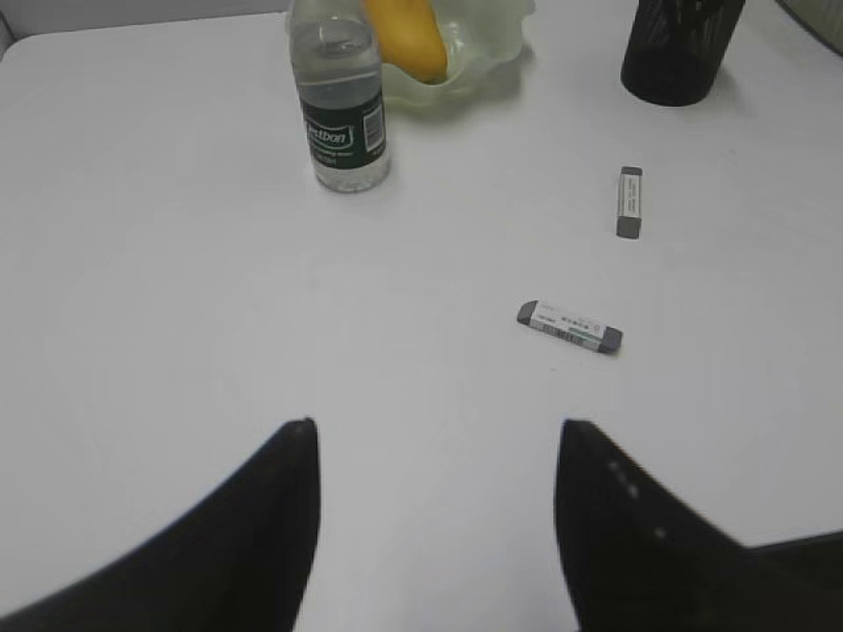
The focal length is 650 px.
Required end-effector translation to the bottle seen at (335, 55) in cm? Answer: 6.0 centimetres to the left, 6.8 centimetres up and 33.9 centimetres forward
Say whether the arm needs to shift left or right to align with the eraser seen at (536, 315). Answer: right
